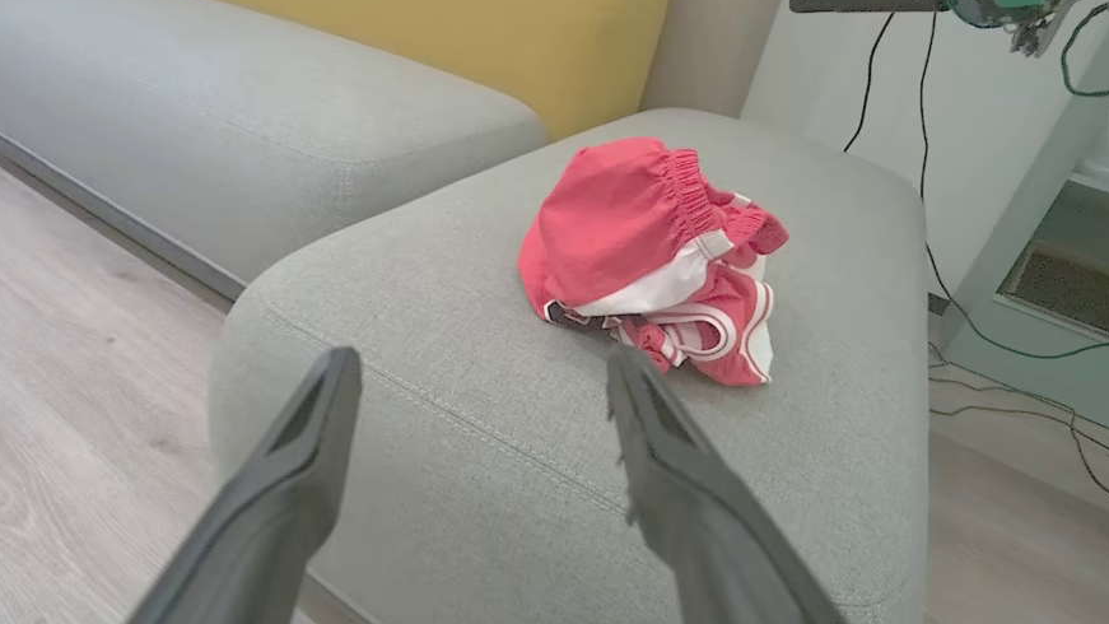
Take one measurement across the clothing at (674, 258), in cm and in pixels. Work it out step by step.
Actual span ≈ 17.7 cm
Edges: (543, 203), (772, 300)
Span in the image = √((772 - 543)² + (300 - 203)²) = 249 px
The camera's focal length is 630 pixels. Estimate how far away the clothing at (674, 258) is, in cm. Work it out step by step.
Depth = focal length × actual span / span in the image = 630 × 17.7 / 249 = 44.8 cm
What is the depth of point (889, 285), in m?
0.670
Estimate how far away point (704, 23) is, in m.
1.259
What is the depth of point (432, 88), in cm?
107.1
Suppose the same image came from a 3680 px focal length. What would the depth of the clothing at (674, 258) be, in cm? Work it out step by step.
Depth = focal length × actual span / span in the image = 3680 × 17.7 / 249 = 261.6 cm
